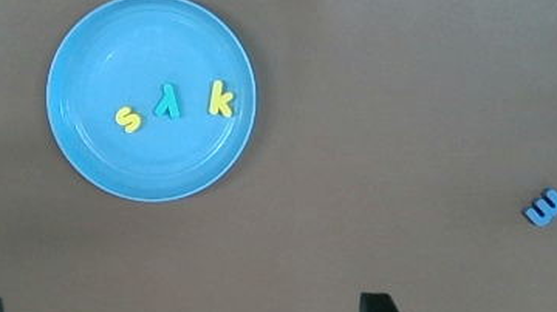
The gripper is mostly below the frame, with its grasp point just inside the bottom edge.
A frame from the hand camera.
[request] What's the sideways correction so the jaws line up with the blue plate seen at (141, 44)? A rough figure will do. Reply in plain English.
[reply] The lateral move that lines the hand up with the blue plate seen at (141, 44) is 7 cm left.
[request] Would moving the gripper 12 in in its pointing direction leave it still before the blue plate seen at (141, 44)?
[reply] yes
